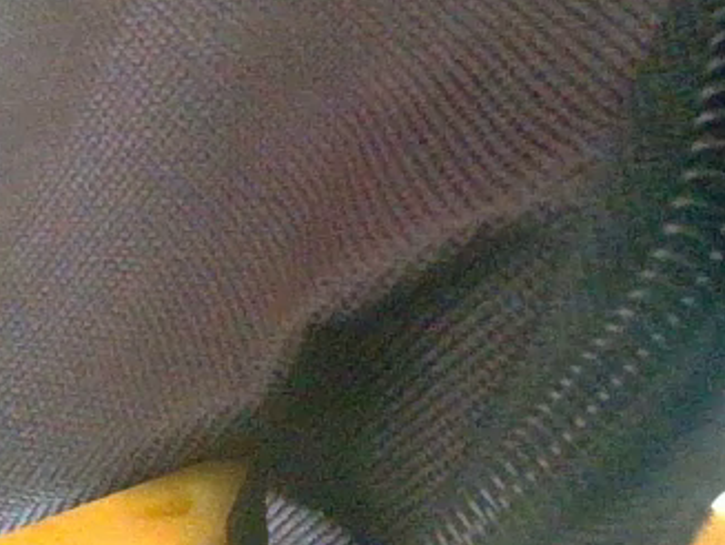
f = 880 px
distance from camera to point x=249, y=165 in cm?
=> 9.7
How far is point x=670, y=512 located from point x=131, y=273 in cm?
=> 6.7
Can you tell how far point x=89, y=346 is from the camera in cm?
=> 11.0
